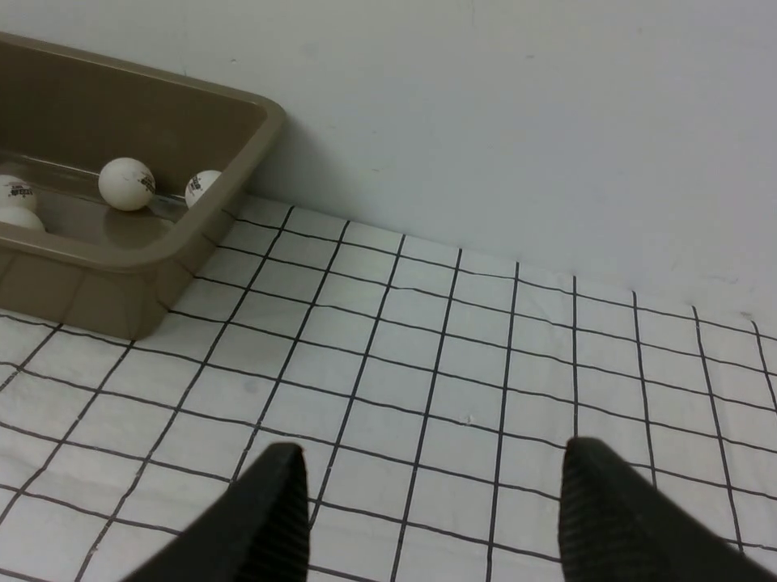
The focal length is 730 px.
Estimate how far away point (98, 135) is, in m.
0.57
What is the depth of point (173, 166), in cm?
58.1
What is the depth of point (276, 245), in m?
0.56
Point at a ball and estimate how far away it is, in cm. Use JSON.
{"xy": [125, 179], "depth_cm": 53.9}
